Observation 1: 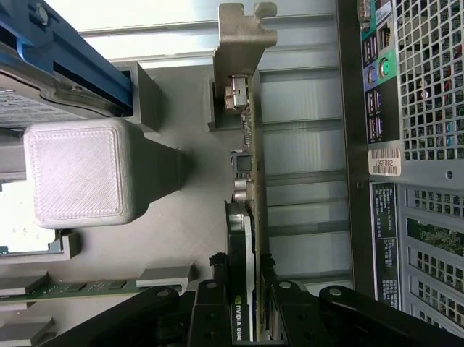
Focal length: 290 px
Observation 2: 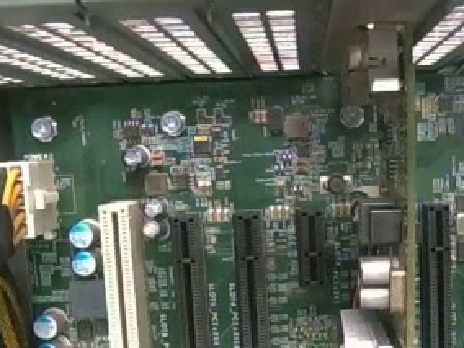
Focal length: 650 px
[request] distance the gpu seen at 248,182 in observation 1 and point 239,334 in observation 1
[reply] Measured point to point, the gpu seen at 248,182 in observation 1 and point 239,334 in observation 1 are 7 centimetres apart.
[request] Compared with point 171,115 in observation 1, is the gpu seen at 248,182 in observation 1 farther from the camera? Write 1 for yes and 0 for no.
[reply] 0
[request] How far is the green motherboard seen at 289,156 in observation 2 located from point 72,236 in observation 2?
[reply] distance from the green motherboard seen at 289,156 in observation 2 to point 72,236 in observation 2 is roughly 7 centimetres
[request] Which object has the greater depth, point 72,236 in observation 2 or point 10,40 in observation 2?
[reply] As for point 72,236 in observation 2 and point 10,40 in observation 2, the farther away is point 72,236 in observation 2.
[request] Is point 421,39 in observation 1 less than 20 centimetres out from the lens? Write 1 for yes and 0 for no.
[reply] 1
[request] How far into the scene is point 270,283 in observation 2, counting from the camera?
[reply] As far as I can tell, point 270,283 in observation 2 is 22 centimetres from the camera.
